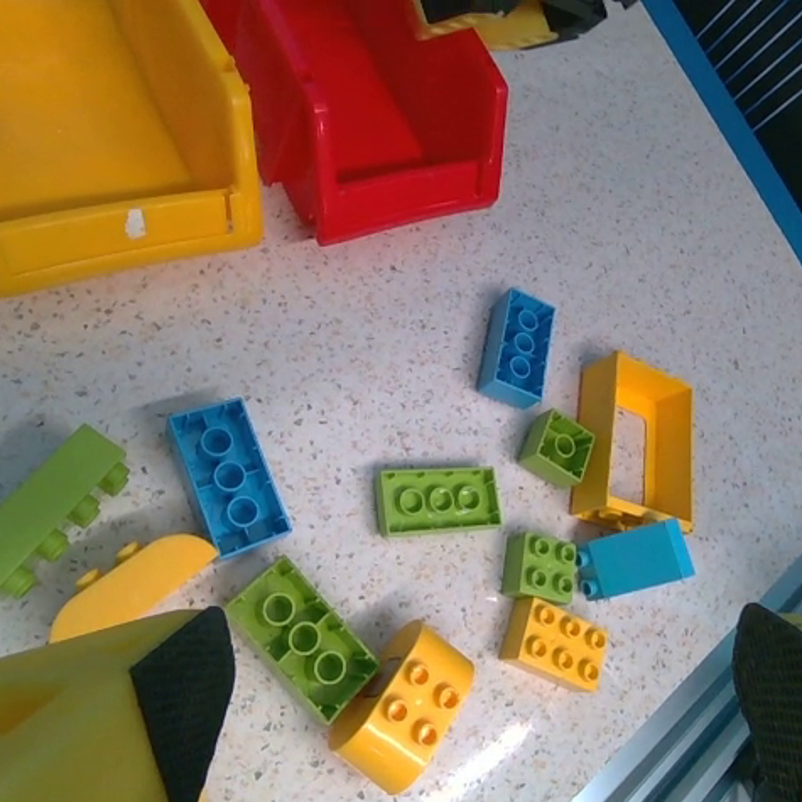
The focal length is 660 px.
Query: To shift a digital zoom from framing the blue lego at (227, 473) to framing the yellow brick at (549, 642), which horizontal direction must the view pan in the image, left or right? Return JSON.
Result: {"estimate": "right"}
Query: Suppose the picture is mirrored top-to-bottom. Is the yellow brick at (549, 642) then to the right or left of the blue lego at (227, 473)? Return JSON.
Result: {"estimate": "right"}
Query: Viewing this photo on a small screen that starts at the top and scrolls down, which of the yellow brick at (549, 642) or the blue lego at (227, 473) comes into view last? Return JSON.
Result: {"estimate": "the yellow brick"}
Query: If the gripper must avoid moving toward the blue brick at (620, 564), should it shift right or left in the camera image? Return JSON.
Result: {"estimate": "left"}
